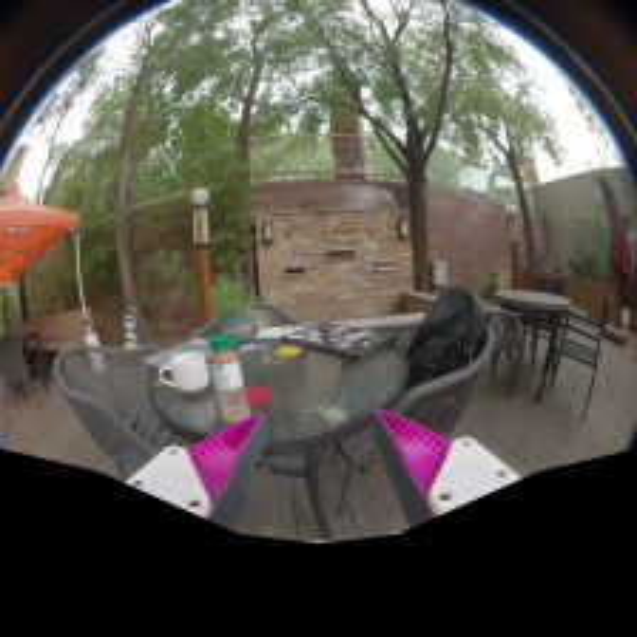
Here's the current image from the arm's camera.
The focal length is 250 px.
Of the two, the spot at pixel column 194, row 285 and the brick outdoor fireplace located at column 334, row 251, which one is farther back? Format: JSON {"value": "brick outdoor fireplace located at column 334, row 251"}
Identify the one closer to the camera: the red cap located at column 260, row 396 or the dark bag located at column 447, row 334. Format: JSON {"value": "red cap"}
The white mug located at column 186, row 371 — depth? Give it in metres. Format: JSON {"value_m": 0.49}
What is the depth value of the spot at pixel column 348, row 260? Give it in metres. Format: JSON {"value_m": 3.69}
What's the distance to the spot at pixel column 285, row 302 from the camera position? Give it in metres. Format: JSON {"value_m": 3.66}
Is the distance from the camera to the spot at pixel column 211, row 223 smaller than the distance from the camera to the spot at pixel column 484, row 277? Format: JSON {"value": true}
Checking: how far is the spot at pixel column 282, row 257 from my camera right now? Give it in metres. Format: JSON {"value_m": 3.52}
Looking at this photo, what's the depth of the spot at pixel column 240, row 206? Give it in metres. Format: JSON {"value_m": 2.73}
